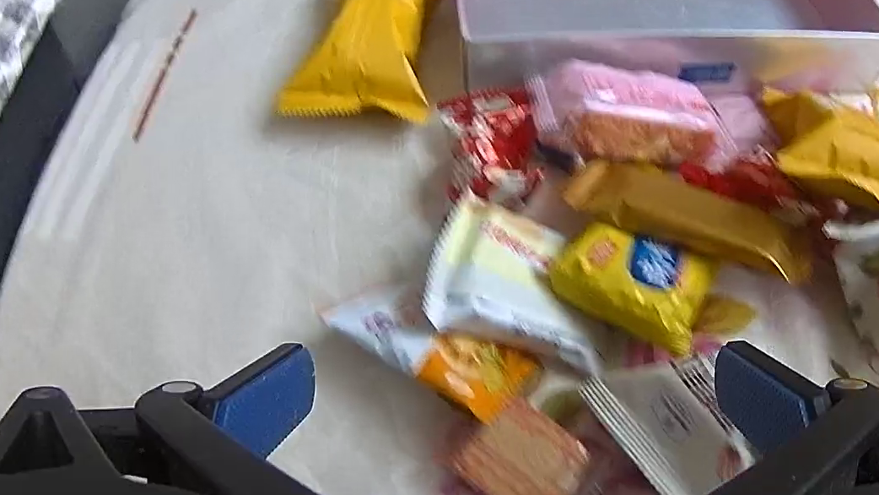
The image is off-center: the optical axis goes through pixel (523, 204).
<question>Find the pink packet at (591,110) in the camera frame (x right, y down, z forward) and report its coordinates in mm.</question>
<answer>34, -40, 268</answer>
